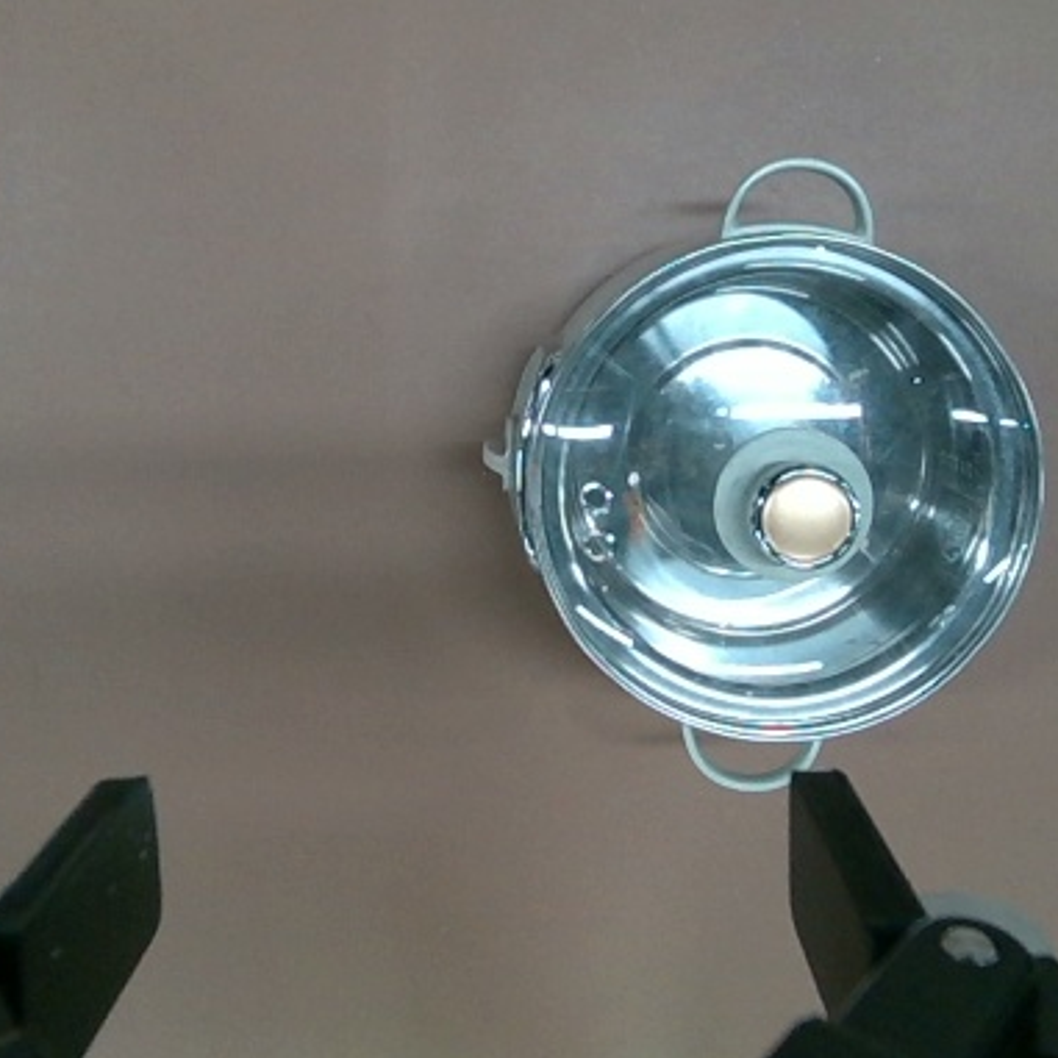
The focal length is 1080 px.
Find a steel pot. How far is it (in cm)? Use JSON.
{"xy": [770, 473], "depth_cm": 46.1}
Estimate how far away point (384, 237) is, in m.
0.625
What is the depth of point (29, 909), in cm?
11.4
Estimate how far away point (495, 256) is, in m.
0.625
